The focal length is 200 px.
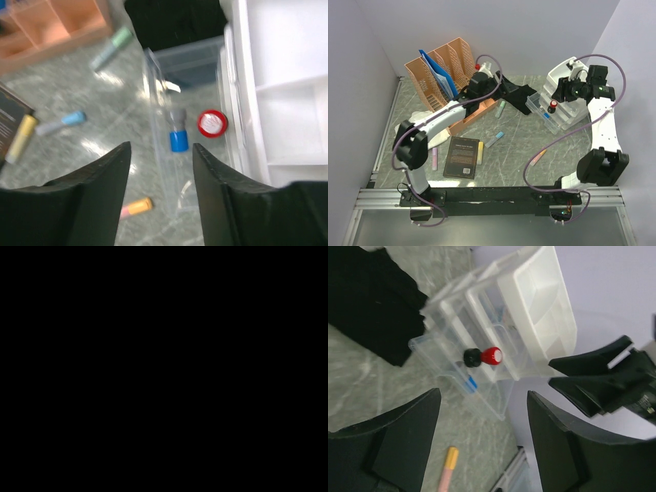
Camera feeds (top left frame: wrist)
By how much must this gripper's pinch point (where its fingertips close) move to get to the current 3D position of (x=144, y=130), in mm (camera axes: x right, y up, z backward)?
(-43, 1, -266)

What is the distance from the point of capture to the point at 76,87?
45.0 cm

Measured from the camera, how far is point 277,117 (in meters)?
0.168

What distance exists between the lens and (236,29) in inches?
7.17

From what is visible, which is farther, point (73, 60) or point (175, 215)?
point (73, 60)

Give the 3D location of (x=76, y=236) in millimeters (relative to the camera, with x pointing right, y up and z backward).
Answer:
(-31, -39, -67)

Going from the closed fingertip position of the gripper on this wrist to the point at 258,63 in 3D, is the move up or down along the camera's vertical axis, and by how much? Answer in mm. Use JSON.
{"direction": "up", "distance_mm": 70}

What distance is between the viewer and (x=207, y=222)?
8.7 centimetres

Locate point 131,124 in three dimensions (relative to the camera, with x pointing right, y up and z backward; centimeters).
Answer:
(-7.6, -0.6, -42.1)

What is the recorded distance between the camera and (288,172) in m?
0.154

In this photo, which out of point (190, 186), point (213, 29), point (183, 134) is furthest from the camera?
point (190, 186)

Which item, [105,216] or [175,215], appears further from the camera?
[175,215]

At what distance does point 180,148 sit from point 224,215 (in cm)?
23.7

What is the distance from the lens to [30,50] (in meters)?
0.465

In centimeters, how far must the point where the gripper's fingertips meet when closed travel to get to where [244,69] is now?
9.7

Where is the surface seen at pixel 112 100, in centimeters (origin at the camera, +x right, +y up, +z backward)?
(-12.0, 4.7, -43.3)

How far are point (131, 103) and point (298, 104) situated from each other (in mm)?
318

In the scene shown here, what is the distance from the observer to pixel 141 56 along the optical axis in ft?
1.399

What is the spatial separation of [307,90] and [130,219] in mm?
384

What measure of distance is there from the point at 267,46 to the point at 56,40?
0.437m

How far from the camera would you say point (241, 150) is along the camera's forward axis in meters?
0.248

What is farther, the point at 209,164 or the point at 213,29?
the point at 213,29

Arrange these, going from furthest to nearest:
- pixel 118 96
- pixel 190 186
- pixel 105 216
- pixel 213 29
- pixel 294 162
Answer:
pixel 118 96
pixel 190 186
pixel 213 29
pixel 294 162
pixel 105 216

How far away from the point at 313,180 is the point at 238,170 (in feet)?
0.516

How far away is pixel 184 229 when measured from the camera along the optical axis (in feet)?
1.277

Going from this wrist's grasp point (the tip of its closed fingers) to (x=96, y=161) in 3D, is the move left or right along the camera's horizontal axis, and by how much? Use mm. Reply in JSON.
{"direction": "left", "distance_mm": 32}

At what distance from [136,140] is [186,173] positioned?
121 mm
